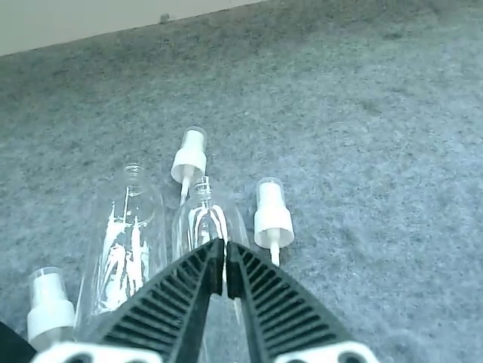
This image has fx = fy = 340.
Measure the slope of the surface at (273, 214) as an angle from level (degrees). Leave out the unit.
10
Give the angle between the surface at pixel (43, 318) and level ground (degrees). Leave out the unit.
11
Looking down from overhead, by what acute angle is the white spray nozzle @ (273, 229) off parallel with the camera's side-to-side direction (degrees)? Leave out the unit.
87
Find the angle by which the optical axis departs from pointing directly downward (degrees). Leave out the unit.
39
